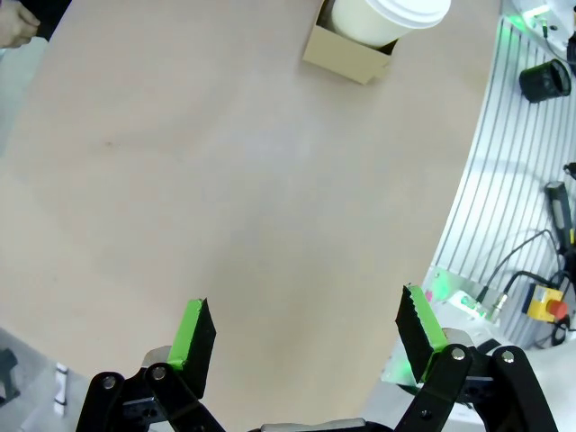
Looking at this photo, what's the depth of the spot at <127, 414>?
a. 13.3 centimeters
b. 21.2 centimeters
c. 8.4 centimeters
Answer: c
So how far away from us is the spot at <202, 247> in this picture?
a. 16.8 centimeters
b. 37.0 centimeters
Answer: b
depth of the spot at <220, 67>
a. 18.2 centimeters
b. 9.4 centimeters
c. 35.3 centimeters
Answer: c
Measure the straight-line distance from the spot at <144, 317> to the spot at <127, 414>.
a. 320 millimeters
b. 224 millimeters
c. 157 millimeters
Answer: a
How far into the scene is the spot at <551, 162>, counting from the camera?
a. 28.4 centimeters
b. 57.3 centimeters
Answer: b
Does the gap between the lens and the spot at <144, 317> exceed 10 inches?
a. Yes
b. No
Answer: a
